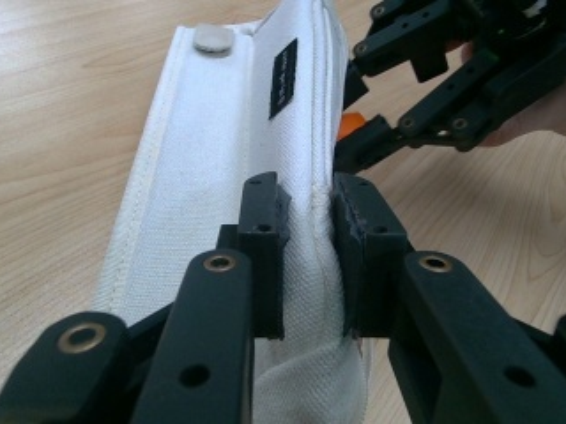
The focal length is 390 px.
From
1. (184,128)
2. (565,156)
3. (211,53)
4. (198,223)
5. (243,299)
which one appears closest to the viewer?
(243,299)

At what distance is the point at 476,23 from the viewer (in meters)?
0.17

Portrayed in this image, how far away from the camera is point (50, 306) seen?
15.7cm

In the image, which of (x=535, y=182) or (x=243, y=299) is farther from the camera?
(x=535, y=182)

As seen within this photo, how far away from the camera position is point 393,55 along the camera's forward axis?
0.20 metres

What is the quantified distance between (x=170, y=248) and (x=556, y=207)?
28.8cm

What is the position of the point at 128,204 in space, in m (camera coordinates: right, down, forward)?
(-0.074, -0.004, 0.183)

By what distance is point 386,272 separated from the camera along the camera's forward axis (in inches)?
3.29

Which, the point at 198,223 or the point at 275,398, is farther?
the point at 198,223

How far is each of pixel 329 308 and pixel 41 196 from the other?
15.7 centimetres

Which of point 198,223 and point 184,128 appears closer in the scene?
point 198,223

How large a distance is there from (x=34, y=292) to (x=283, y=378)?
12.2cm

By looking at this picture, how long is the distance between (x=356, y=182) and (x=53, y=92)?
0.646ft

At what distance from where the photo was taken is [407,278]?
0.243ft

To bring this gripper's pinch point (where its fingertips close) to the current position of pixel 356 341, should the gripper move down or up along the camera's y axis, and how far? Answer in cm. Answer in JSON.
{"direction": "down", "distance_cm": 3.1}

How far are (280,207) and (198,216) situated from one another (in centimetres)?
8.9

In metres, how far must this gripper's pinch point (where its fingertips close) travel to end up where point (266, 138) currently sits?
0.06

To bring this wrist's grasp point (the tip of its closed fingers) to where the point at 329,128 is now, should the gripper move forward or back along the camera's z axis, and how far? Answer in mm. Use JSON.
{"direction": "forward", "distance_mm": 24}

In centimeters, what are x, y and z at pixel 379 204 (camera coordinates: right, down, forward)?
(2.4, -0.2, 9.5)

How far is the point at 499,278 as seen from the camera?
0.778 feet

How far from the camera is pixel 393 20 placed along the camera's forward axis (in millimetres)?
195

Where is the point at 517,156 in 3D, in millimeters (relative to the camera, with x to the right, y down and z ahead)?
(195, -46, 318)

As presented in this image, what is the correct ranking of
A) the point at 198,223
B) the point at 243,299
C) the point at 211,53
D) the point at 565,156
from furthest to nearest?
the point at 565,156, the point at 211,53, the point at 198,223, the point at 243,299

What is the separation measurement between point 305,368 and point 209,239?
0.10 m

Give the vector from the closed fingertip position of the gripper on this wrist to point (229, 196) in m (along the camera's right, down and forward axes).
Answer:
(-0.036, -0.009, 0.077)

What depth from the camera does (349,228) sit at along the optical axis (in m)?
0.09

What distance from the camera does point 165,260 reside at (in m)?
0.17
